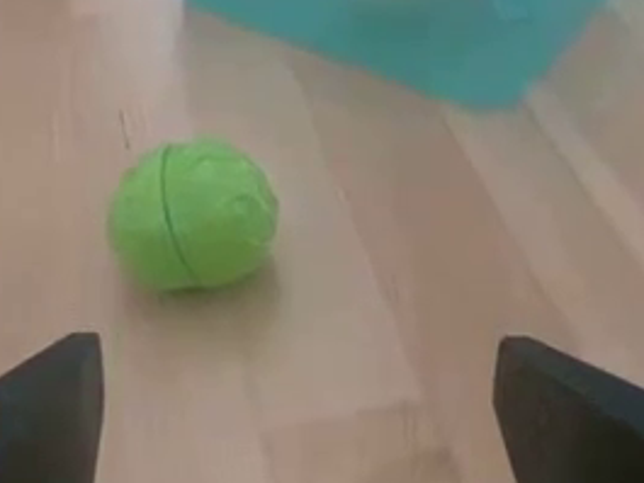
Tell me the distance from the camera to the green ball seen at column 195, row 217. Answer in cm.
approx. 23.3 centimetres
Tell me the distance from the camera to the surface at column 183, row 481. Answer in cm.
approx. 21.0 centimetres
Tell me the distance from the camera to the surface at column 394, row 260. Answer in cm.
approx. 26.8 centimetres
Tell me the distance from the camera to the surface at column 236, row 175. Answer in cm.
approx. 24.2 centimetres
